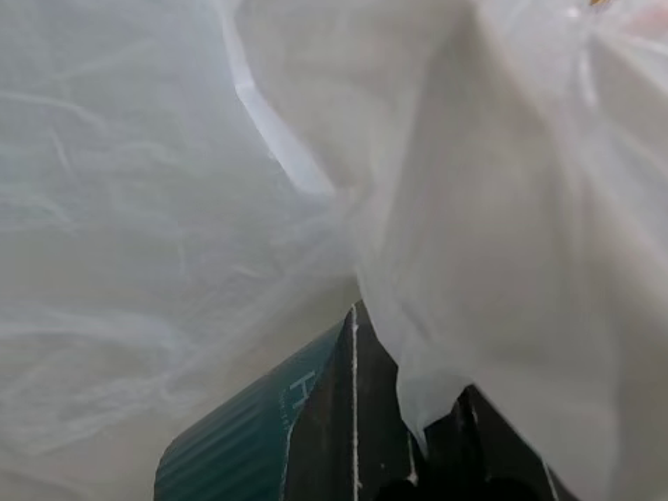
pixel <360, 386> camera range (m): 0.07
pixel <413, 421> z distance from camera (m): 0.07
camera depth of pixel <426, 392> (m): 0.07
pixel <412, 428> z distance from camera (m): 0.07
pixel <370, 321> depth (m): 0.07
